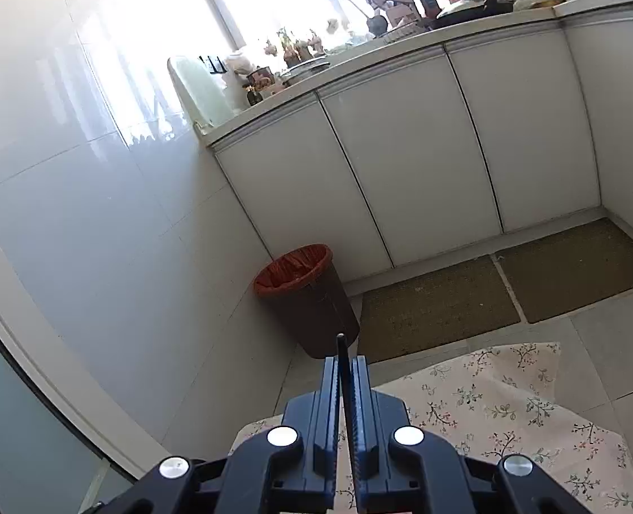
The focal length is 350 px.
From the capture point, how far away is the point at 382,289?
1.261 meters

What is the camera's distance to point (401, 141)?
3.203 feet

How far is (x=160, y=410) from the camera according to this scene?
0.619 metres

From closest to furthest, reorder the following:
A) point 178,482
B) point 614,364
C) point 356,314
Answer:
point 178,482, point 614,364, point 356,314

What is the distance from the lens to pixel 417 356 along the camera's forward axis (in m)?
0.899

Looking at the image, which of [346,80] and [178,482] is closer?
[178,482]

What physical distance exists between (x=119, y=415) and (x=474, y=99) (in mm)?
1115

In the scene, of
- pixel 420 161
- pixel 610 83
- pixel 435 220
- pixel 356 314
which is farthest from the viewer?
pixel 356 314

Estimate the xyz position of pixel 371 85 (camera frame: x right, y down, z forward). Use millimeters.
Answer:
(150, -499, 911)

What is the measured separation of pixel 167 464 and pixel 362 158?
1.037m

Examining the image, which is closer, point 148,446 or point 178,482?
point 178,482

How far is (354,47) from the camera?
1353mm

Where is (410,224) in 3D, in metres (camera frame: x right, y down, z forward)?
(0.306, -0.109, 1.105)

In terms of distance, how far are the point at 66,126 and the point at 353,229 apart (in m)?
0.910

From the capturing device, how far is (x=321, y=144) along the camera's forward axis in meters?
1.028

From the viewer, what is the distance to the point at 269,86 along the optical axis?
1454mm

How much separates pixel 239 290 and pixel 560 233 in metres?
1.111

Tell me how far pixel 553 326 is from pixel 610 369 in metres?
0.215

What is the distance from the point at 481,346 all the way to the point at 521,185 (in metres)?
0.538

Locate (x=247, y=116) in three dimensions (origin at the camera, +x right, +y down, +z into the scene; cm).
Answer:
(-21.8, -43.7, 100.6)

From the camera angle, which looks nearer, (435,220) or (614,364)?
(614,364)

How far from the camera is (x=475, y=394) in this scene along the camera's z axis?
42.2 centimetres

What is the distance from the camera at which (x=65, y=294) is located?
51.5 cm
